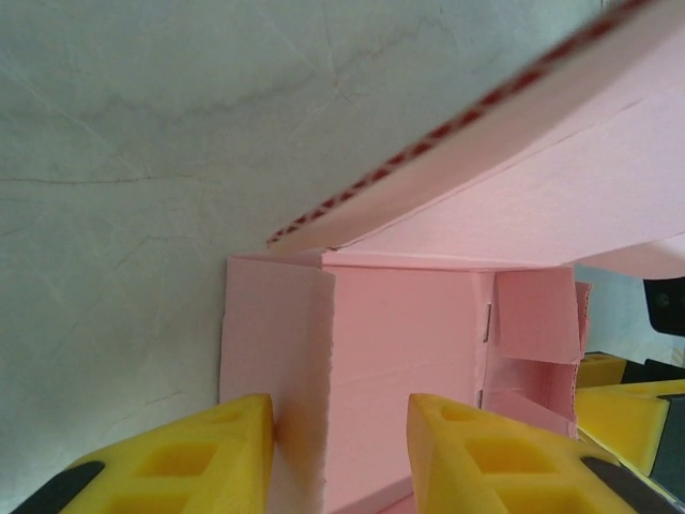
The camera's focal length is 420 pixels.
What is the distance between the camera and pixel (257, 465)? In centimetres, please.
The depth is 8.0 centimetres.

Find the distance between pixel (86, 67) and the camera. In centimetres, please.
It's 9.1 centimetres away.

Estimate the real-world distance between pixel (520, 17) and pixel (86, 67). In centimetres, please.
Close to 21.2 centimetres.

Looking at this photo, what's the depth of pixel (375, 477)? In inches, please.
That's 6.0 inches.

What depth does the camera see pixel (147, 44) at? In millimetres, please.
Approximately 99 millimetres.

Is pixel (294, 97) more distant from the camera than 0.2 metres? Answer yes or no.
No.

